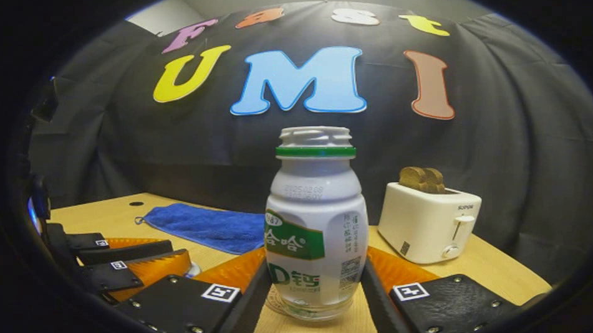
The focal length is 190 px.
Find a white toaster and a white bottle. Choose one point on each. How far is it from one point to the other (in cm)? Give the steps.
White toaster: pixel (425, 225), depth ≈ 25.2 cm
White bottle: pixel (315, 225), depth ≈ 8.7 cm
Gap in the image plane ≈ 20.3 cm
Depth gap = 25.2 - 8.7 = 16.5 cm
Straight-line distance = sqrt(gap in the image plane^2 + depth gap^2) = sqrt(20.3^2 + 16.5^2) = 26.2 cm
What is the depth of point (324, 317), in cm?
10.9
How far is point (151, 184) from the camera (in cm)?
60.0
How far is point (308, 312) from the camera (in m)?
0.108
